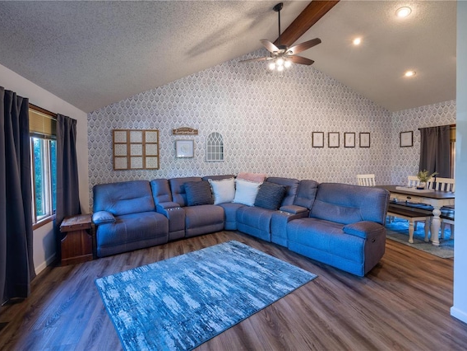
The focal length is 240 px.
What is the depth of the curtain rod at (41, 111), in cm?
295.5
